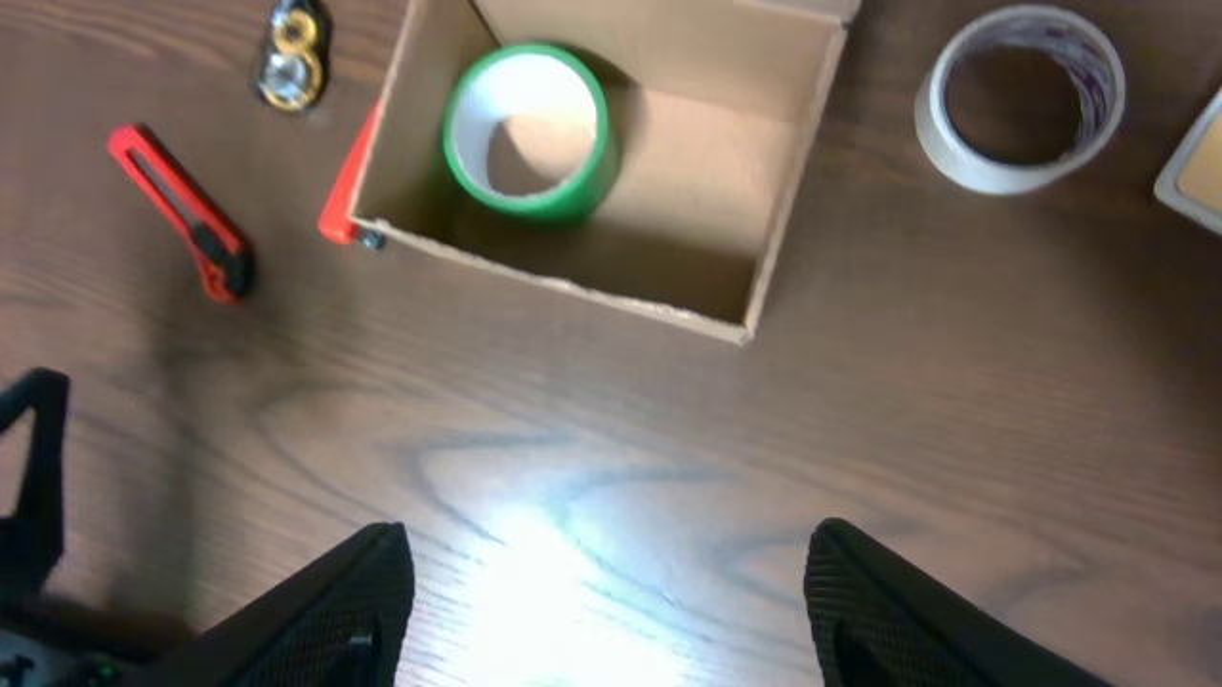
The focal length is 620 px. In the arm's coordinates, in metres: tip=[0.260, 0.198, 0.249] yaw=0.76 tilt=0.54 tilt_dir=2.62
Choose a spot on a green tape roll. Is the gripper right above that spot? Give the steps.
Green tape roll: pixel (527, 83)
Where the gripper would land: (685, 443)
Gap right in the image ≈ -0.084 m
Gap up in the image ≈ 0.201 m
Image right, in the arm's axes = (cos(yaw), sin(yaw)) = (cos(0.76), sin(0.76)) = (0.725, 0.689)
Image up, in the arm's axes = (-sin(yaw), cos(yaw)) = (-0.689, 0.725)
Move = gap right × image right + gap up × image up = -0.084 × (0.725, 0.689) + 0.201 × (-0.689, 0.725) = (-0.199, 0.088) m
Goal = tip + move = (0.260, 0.198) + (-0.199, 0.088) = (0.061, 0.286) m
Length of the move = √((-0.199)² + 0.088²) = 0.218 m
Lined up (within 0.02 m)? 0.218 ≥ 0.02, so no
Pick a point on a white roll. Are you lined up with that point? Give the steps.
White roll: pixel (1037, 27)
Where the gripper would land: (685, 443)
Gap right in the image ≈ 0.185 m
Gap up in the image ≈ 0.218 m
Image right, in the arm's axes = (cos(yaw), sin(yaw)) = (cos(0.76), sin(0.76)) = (0.725, 0.689)
Image up, in the arm's axes = (-sin(yaw), cos(yaw)) = (-0.689, 0.725)
Move = gap right × image right + gap up × image up = 0.185 × (0.725, 0.689) + 0.218 × (-0.689, 0.725) = (-0.016, 0.286) m
Goal = tip + move = (0.260, 0.198) + (-0.016, 0.286) = (0.244, 0.484) m
Length of the move = √((-0.016)² + 0.286²) = 0.286 m
Lined up (within 0.02 m)? 0.286 ≥ 0.02, so no
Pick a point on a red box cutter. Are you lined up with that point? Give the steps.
Red box cutter: pixel (214, 239)
Where the gripper would land: (685, 443)
Gap right in the image ≈ -0.296 m
Gap up in the image ≈ 0.125 m
Image right, in the arm's axes = (cos(yaw), sin(yaw)) = (cos(0.76), sin(0.76)) = (0.725, 0.689)
Image up, in the arm's axes = (-sin(yaw), cos(yaw)) = (-0.689, 0.725)
Move = gap right × image right + gap up × image up = -0.296 × (0.725, 0.689) + 0.125 × (-0.689, 0.725) = (-0.301, -0.113) m
Goal = tip + move = (0.260, 0.198) + (-0.301, -0.113) = (-0.041, 0.085) m
Length of the move = √((-0.301)² + (-0.113)²) = 0.322 m
Lined up (within 0.02 m)? 0.322 ≥ 0.02, so no
